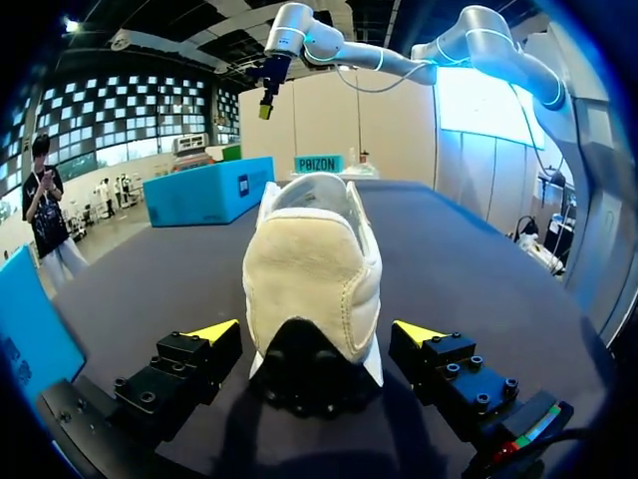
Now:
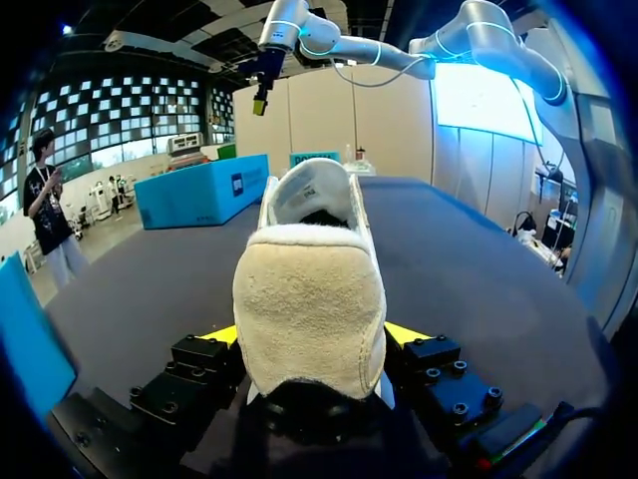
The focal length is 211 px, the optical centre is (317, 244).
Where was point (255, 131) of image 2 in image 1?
[260, 132]
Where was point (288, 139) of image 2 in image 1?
[293, 141]
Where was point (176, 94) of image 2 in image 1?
[182, 94]
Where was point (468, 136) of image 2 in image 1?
[470, 140]
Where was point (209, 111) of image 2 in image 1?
[215, 111]
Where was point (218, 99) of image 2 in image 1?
[224, 100]
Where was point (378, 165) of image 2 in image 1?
[381, 168]
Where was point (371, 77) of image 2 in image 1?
[374, 82]
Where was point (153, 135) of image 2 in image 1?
[158, 134]
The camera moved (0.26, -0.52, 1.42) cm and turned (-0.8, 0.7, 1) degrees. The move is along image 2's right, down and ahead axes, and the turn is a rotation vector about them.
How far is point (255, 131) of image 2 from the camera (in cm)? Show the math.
Match in image 1: (260, 132)
Lens distortion: too large to triangulate
Estimated depth ≈ 231.4 cm
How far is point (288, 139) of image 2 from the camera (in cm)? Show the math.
Match in image 1: (293, 141)
Lens distortion: too large to triangulate
Estimated depth ≈ 226.2 cm
